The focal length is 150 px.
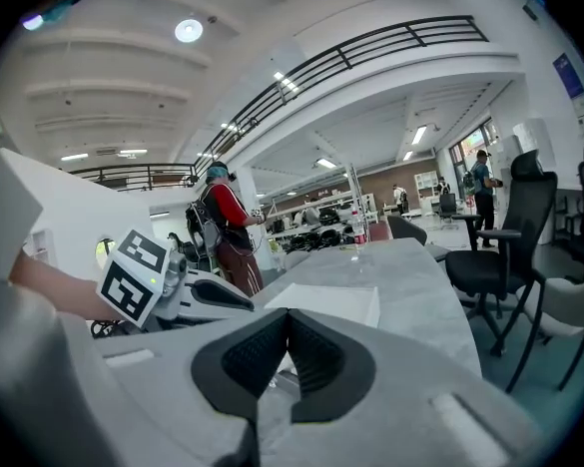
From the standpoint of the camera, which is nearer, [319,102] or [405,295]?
[405,295]

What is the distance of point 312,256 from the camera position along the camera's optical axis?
0.951 meters

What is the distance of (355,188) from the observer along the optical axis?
6.797ft

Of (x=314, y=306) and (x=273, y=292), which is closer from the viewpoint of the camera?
(x=314, y=306)

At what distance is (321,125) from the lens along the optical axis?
2.200 metres

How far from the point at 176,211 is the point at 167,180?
3.523ft

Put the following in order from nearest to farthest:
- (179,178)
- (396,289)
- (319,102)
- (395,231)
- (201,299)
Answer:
(201,299)
(396,289)
(395,231)
(319,102)
(179,178)

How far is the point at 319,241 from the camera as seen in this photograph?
8.431 ft

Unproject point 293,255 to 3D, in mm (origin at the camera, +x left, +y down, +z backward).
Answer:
(-13, 145, -962)

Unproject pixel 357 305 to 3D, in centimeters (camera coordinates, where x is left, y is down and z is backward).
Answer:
(-13.4, 14.7, -27.5)

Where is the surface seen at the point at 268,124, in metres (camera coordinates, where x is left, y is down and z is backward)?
(0.421, -1.937, -2.307)

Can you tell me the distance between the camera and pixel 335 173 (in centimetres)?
245.2

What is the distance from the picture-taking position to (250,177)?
3.141m

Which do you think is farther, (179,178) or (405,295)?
(179,178)

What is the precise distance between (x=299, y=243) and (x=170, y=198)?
4096 mm

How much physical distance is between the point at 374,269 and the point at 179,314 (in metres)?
0.615

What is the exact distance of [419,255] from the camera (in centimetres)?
51.7

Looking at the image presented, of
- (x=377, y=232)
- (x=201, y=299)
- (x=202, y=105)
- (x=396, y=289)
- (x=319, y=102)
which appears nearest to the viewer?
(x=201, y=299)

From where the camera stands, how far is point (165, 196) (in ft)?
11.826

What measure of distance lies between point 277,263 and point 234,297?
3.080 meters

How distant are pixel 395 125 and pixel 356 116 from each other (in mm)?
1218

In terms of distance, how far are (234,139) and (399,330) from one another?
445.6 centimetres

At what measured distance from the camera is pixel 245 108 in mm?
2716
